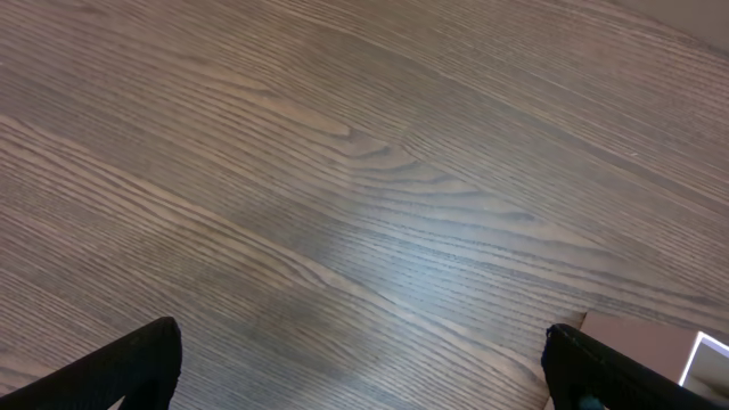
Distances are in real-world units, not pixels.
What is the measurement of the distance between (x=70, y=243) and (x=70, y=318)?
0.060 metres

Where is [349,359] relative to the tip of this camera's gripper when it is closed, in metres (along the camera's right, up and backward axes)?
(-0.013, -0.092, -0.209)

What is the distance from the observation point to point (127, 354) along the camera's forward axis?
0.243 feet

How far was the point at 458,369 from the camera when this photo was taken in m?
0.310

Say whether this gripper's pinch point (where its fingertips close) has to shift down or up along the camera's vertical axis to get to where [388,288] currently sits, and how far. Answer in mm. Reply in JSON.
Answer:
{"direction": "down", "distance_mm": 37}

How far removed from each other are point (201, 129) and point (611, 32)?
16.56 inches

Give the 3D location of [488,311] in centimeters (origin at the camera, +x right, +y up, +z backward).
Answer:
(10.6, -9.1, -32.1)

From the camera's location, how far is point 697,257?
34.4 cm

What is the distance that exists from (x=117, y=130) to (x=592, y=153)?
1.439ft

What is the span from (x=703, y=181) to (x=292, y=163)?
0.398 m

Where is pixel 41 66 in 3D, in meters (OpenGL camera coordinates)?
(-0.288, 0.124, -0.326)

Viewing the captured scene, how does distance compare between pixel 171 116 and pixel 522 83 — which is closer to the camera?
pixel 171 116

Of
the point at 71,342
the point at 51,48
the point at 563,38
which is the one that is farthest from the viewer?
the point at 563,38

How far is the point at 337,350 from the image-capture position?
305 mm

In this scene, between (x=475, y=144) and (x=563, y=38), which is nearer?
(x=475, y=144)

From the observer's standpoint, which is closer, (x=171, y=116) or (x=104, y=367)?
(x=104, y=367)

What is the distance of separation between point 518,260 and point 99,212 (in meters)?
0.364

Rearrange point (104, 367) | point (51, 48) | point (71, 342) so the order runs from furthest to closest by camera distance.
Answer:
point (51, 48)
point (71, 342)
point (104, 367)

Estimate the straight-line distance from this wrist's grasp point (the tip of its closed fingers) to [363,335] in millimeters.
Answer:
226

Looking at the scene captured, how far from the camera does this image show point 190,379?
29.2 cm

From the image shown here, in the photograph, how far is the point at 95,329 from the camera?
29.2cm

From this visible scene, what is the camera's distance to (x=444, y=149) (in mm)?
343

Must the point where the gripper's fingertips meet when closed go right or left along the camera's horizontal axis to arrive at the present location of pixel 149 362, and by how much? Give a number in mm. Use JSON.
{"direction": "left", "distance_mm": 47}

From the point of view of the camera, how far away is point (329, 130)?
0.338 metres

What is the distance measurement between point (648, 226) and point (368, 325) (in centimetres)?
28.0

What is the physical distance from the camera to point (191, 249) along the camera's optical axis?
30.9cm

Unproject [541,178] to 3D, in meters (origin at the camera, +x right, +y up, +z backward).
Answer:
(0.165, 0.026, -0.346)
